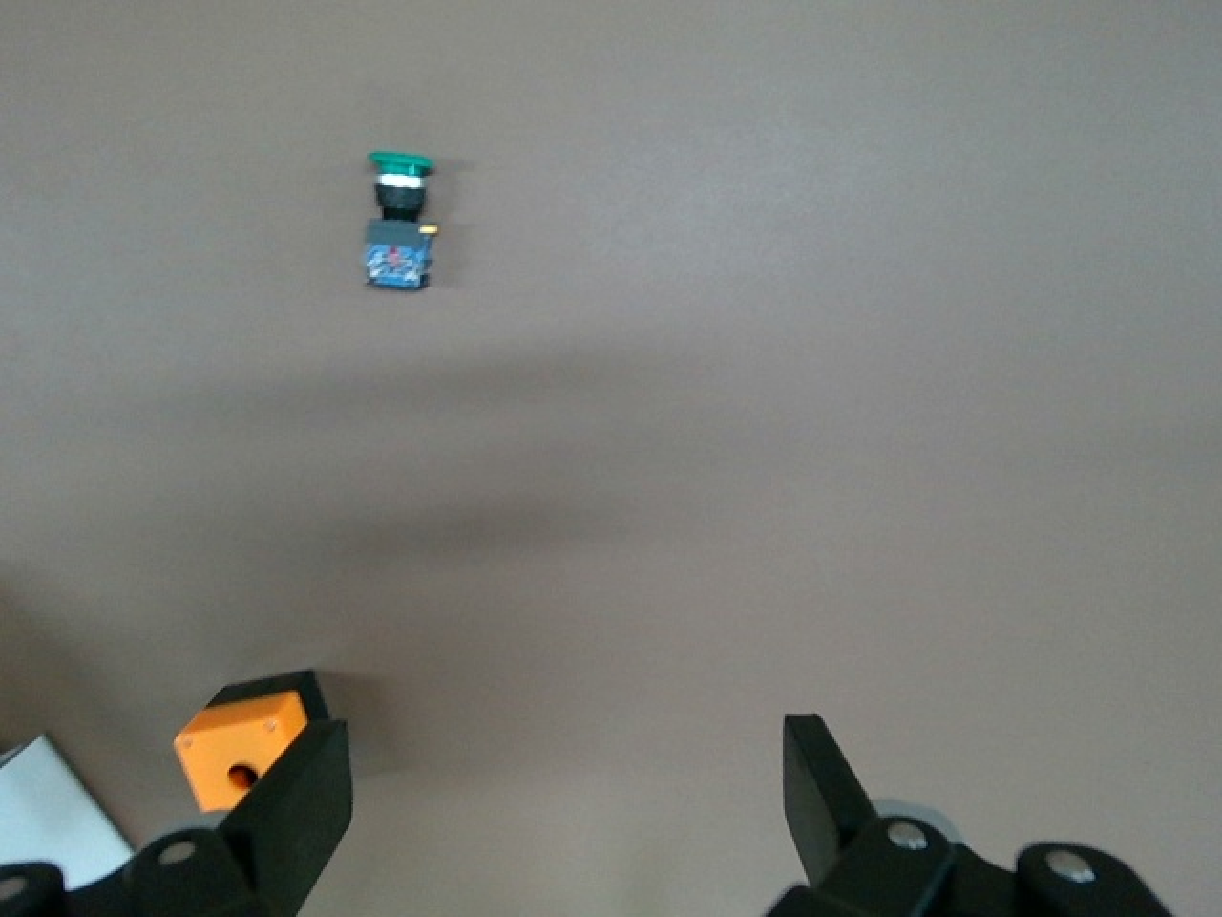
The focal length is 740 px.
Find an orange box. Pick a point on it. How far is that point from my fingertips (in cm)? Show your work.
Where the fingertips would meet: at (567, 730), depth ≈ 16.4 cm
Orange box: at (231, 744), depth ≈ 48.6 cm
Forward = object depth - fingertip depth = 48.6 - 16.4 = 32.2 cm
Right of the fingertips ≈ -24.4 cm
Down from the fingertips ≈ 12.8 cm
Distance = √(forward² + right² + down²) = √(32.2² + (-24.4)² + 12.8²) = 42.4 cm
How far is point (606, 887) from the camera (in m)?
0.59
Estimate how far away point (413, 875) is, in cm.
58.8
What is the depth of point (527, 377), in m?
0.49
